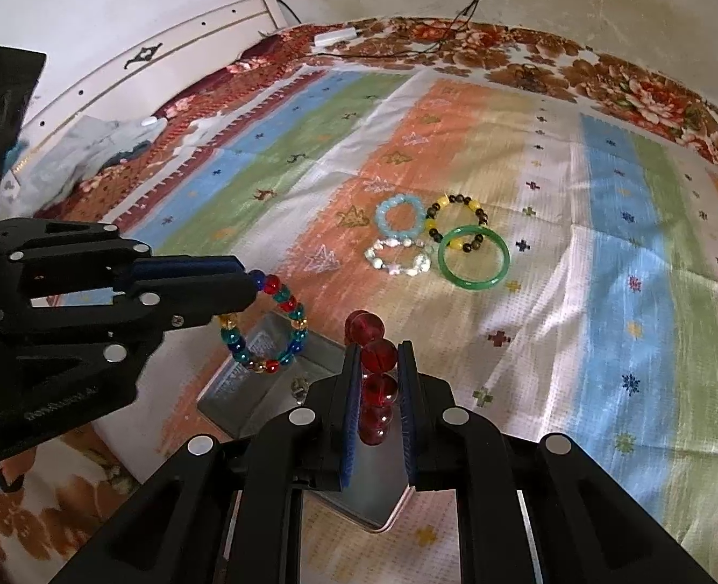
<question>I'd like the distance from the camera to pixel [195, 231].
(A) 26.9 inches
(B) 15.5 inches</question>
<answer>(B) 15.5 inches</answer>
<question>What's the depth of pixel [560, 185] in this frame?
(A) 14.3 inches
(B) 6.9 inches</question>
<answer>(A) 14.3 inches</answer>
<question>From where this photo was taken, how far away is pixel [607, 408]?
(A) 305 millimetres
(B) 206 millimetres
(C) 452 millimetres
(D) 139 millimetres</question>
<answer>(B) 206 millimetres</answer>
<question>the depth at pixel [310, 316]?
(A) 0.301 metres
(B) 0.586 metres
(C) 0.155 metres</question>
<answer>(A) 0.301 metres</answer>
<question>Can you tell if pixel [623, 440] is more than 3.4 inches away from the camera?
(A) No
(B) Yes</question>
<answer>(B) Yes</answer>
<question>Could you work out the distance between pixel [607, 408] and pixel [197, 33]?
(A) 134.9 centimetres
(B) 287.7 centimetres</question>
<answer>(A) 134.9 centimetres</answer>
